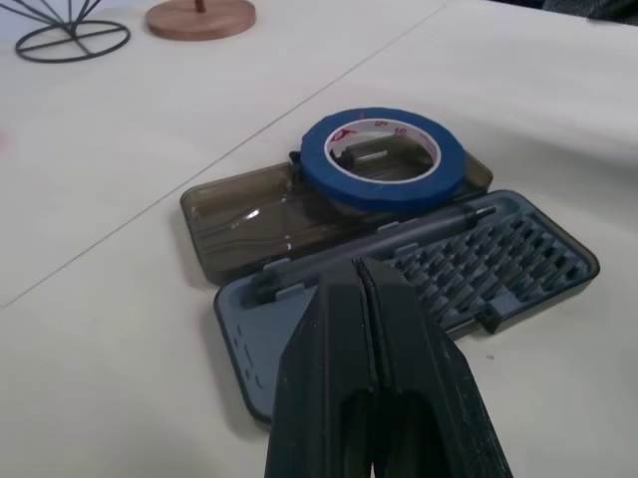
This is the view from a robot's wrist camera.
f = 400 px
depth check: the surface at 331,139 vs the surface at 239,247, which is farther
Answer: the surface at 331,139
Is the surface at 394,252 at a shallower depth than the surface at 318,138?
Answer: yes
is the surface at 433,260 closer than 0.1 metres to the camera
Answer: no
